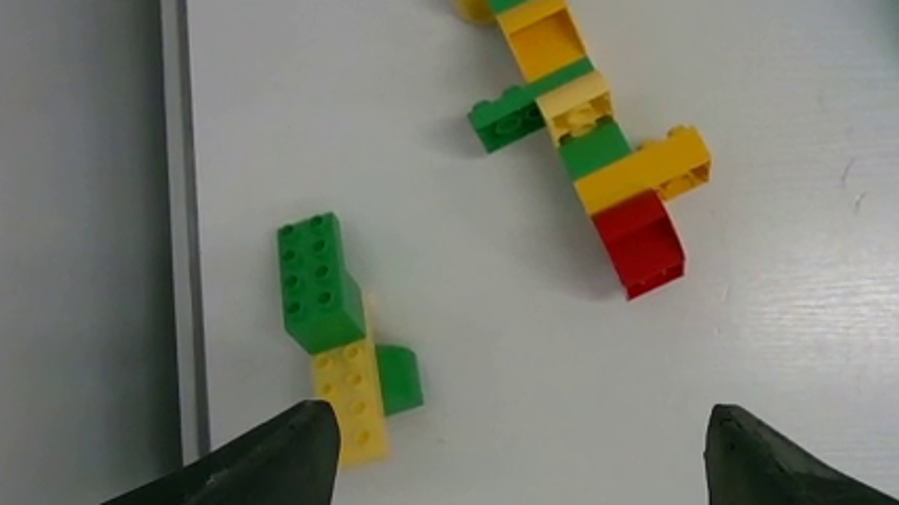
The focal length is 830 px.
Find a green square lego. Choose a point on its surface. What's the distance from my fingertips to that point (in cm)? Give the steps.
Where the fingertips would meet: pixel (516, 419), depth ≈ 14.9 cm
Green square lego: pixel (321, 295), depth ≈ 39.9 cm
Ahead = object depth - fingertip depth = 39.9 - 14.9 = 25.0 cm
Right of the fingertips ≈ -10.5 cm
Down from the fingertips ≈ -3.2 cm
Total distance = sqrt(ahead^2 + right^2 + down^2) = sqrt(25.0^2 + (-10.5)^2 + (-3.2)^2) = 27.3 cm
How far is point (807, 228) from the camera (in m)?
0.43
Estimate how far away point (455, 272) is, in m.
0.44
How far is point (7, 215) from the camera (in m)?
0.42
